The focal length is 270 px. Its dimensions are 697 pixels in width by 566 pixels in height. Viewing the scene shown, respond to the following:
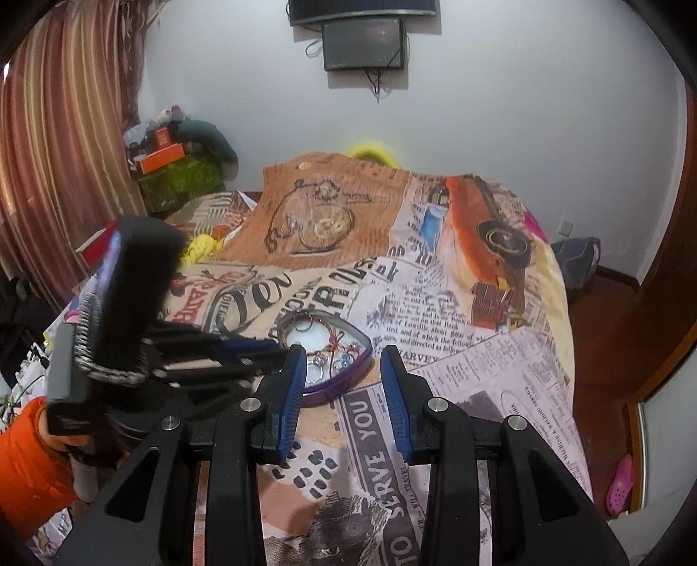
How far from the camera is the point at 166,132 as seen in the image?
1.099m

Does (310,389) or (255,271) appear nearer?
(310,389)

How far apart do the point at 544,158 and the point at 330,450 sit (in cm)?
154.9

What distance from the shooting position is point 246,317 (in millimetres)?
353

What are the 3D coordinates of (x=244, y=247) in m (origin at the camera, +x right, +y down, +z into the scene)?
(-0.231, -0.098, 0.619)

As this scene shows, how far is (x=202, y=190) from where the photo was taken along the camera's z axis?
1.491m

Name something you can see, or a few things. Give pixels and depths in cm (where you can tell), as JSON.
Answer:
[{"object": "pink shoe", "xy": [620, 490]}, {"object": "green container", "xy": [178, 178], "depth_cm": 129.4}, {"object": "curtain", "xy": [65, 173]}, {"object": "tin", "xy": [348, 383], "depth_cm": 24.5}]

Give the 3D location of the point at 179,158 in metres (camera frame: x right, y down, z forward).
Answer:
(-0.933, -0.753, 1.233)

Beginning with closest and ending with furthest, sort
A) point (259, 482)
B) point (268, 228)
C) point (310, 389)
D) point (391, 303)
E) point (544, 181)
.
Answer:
point (259, 482), point (310, 389), point (391, 303), point (268, 228), point (544, 181)

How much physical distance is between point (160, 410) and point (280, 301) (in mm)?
263

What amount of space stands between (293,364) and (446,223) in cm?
59.1

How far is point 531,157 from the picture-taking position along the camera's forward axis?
1003 millimetres

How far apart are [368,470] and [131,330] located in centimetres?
19.2

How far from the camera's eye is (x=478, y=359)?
258mm

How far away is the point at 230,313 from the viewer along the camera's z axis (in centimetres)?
35.2

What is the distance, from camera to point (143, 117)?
4.509ft

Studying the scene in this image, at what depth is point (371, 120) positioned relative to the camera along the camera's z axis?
3.917 feet

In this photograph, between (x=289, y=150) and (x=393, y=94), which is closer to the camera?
(x=393, y=94)
